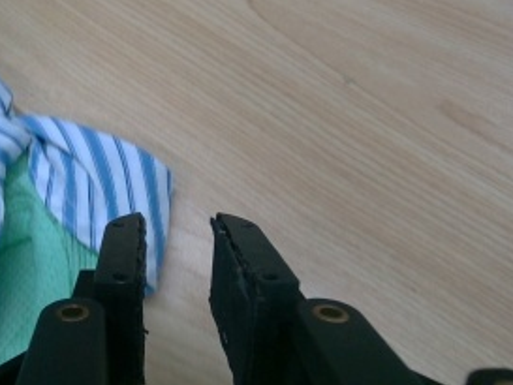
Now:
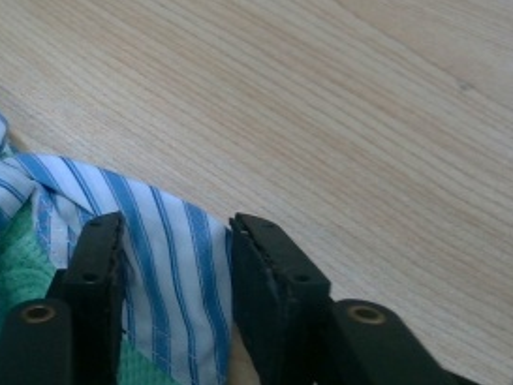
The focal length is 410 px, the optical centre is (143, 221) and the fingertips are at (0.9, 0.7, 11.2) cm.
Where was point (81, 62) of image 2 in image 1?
[71, 57]
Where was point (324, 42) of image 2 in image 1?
[250, 46]
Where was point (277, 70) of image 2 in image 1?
[215, 66]
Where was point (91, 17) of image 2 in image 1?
[79, 24]
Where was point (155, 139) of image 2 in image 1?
[122, 113]
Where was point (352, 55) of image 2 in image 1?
[269, 56]
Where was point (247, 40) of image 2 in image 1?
[194, 44]
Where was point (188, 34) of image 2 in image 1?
[151, 38]
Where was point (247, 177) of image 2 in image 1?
[187, 141]
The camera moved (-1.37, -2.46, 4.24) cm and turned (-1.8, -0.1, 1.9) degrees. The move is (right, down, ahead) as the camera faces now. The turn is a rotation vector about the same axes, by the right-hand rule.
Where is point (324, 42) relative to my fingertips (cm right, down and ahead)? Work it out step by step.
Same point in image 1: (250, 46)
Lens distortion: small
Corrected for the turn = (250, 46) rotated by (1.8, 0.1, -1.9) degrees = (246, 27)
Shift in x = 246 - 324 = -78 px
Pixels from centre = 246 - 143 = 103 px
Depth = (focal length * move right - pixels from centre * move ahead) / shift = (410 * (-1.37) - 103 * 4.24) / (-78) = (-561.7 - 436.72) / (-78) = -998.42 / (-78) = 12.8 cm
Right of the camera = (x - centre x) * depth / focal length = (324 - 143) * 12.8 / 410 = 5.7 cm
Down from the camera = (y - centre y) * depth / focal length = (42 - 221) * 12.8 / 410 = -5.6 cm
Offset = (right, down, depth) - fingertips = (5.7, -5.6, 12.8) - (0.9, 0.7, 11.2) = (4.8, -6.3, 1.6) cm
Is that point where the fingertips would close? no
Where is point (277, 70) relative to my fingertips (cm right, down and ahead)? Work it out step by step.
Same point in image 1: (215, 66)
Lens distortion: small
Corrected for the turn = (215, 66) rotated by (1.8, 0.1, -1.9) degrees = (211, 49)
Shift in x = 211 - 277 = -66 px
Pixels from centre = 211 - 143 = 68 px
Depth = (focal length * move right - pixels from centre * move ahead) / shift = (410 * (-1.37) - 68 * 4.24) / (-66) = (-561.7 - 288.32) / (-66) = -850.02 / (-66) = 12.9 cm
Right of the camera = (x - centre x) * depth / focal length = (277 - 143) * 12.9 / 410 = 4.2 cm
Down from the camera = (y - centre y) * depth / focal length = (70 - 221) * 12.9 / 410 = -4.8 cm
Offset = (right, down, depth) - fingertips = (4.2, -4.8, 12.9) - (0.9, 0.7, 11.2) = (3.3, -5.5, 1.7) cm
Is that point where the fingertips would close? no
